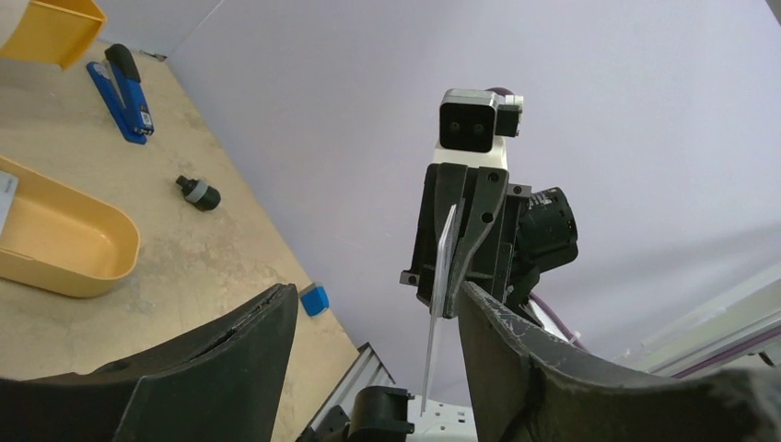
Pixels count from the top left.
The straight-line distance between the gripper tips and the tan tray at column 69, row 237 is 17.2 in.
